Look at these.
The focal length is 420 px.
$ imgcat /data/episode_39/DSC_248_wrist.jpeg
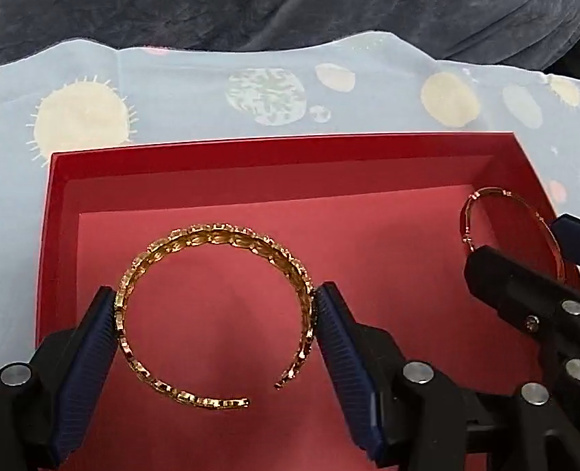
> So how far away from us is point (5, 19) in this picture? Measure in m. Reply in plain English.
I'd estimate 0.478m.
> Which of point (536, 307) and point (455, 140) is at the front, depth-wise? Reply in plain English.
It looks like point (536, 307) is nearer.
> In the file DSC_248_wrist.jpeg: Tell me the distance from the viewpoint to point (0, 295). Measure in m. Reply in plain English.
The depth is 0.163m.
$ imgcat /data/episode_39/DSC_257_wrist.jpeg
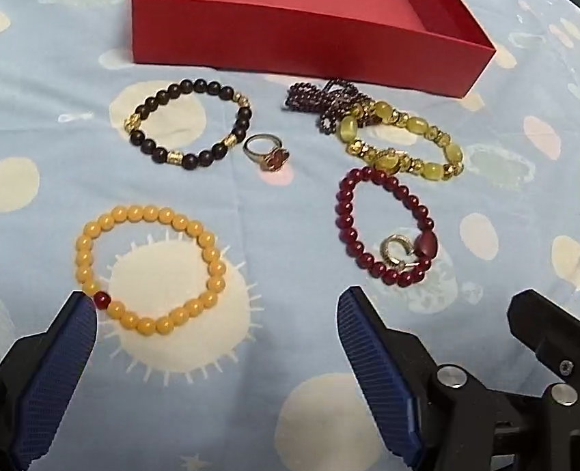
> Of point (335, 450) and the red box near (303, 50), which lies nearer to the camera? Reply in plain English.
Point (335, 450), I think.
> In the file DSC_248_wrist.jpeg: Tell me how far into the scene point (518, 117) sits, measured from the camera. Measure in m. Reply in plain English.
About 0.304m.
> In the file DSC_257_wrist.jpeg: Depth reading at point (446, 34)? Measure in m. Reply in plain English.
Point (446, 34) sits about 0.297m away.
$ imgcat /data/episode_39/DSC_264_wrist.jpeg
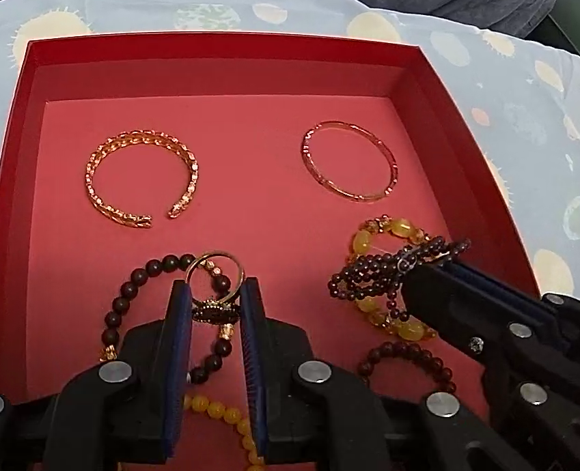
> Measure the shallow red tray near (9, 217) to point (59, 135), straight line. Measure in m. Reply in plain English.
My estimate is 0.076m.
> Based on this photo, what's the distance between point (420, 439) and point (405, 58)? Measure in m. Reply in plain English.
I get 0.244m.
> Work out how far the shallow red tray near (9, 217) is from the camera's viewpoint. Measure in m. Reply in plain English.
0.147m.
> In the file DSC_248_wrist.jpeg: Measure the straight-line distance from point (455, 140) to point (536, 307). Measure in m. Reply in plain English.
0.123m or so.
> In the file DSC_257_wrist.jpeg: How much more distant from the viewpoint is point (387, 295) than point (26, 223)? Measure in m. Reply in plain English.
0.033m, approximately.
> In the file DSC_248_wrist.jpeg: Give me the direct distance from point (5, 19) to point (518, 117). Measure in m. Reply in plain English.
Around 0.698m.
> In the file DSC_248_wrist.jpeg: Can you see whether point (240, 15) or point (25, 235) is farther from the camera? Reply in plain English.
Point (240, 15), by depth.
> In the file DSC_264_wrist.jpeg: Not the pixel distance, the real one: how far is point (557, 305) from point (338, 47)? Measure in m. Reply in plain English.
Estimated: 0.189m.
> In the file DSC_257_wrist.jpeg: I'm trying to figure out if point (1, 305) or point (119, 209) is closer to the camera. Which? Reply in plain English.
It's point (1, 305).
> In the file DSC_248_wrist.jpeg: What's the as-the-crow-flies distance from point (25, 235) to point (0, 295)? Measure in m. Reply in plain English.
About 0.035m apart.
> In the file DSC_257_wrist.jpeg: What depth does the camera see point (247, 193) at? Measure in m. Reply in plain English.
0.205m.
